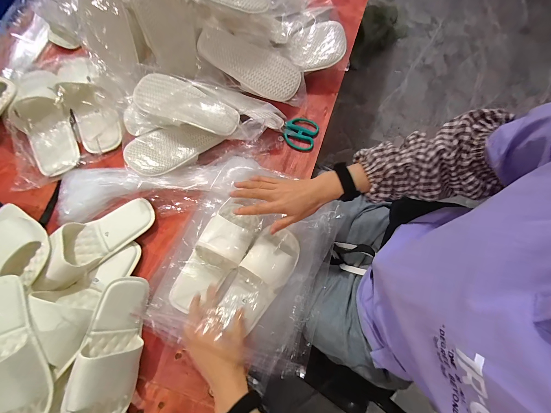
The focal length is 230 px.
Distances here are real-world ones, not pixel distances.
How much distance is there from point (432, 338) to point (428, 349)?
1.9 centimetres

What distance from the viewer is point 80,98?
21.32 inches

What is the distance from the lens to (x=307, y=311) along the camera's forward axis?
46.9 cm

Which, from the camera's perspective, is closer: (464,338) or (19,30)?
(464,338)

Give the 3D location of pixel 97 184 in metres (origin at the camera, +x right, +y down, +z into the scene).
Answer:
(-0.384, -0.048, 0.506)

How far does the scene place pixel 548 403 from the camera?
14.4cm

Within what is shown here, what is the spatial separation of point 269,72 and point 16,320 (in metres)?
0.657

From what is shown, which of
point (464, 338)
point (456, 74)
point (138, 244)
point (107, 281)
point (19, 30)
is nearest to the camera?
point (464, 338)

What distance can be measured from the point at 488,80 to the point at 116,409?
2.149m

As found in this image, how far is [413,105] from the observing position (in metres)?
1.183

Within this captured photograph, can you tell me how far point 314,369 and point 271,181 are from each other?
0.473m

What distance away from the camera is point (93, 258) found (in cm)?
46.2

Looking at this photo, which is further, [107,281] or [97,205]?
[97,205]

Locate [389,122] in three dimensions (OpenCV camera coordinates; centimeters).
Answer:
(57.7, -42.9, 118.9)

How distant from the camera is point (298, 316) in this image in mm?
465

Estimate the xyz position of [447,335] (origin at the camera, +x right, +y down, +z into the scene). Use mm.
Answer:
(155, 116, 211)

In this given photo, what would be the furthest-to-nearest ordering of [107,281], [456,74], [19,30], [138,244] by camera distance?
[456,74], [19,30], [138,244], [107,281]

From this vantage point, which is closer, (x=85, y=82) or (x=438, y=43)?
(x=85, y=82)

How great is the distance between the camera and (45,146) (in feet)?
1.706

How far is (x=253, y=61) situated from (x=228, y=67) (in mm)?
61

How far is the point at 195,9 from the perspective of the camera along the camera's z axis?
500 mm

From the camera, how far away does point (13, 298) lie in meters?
0.374

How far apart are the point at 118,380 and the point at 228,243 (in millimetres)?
285
